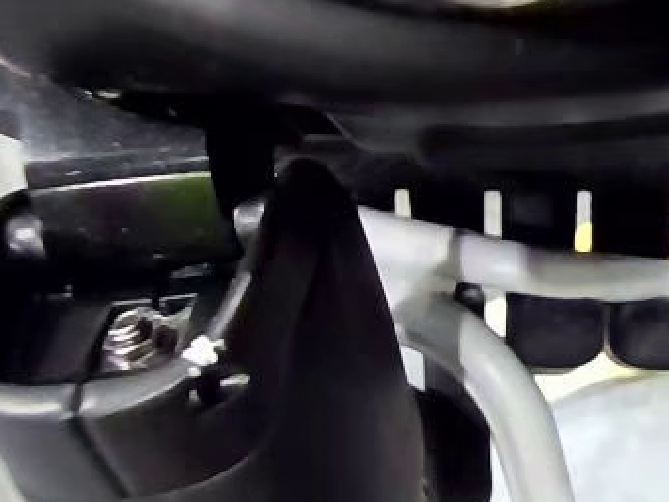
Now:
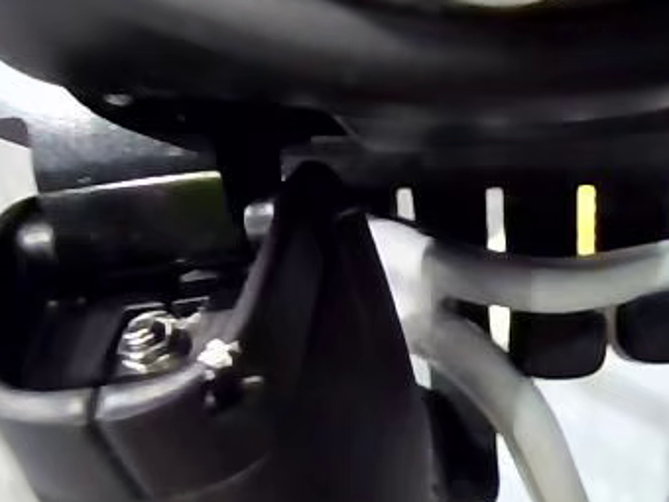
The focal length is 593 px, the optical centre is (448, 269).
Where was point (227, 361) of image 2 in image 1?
moved
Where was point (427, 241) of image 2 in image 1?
moved
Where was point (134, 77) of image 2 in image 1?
on the gripper
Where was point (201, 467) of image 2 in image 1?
on the gripper
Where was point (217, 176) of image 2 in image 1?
moved
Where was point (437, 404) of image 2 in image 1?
on the gripper
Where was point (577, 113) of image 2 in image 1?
on the gripper
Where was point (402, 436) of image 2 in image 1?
on the gripper
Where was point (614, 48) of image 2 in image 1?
on the gripper
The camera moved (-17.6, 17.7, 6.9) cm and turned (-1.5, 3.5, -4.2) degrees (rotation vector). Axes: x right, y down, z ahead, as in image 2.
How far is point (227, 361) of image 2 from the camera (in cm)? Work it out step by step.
In image 1: it moved, so can't triangulate
Estimated depth ≈ 4.8 cm
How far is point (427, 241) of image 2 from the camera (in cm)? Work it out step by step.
In image 1: it moved, so can't triangulate
Estimated depth ≈ 9.2 cm
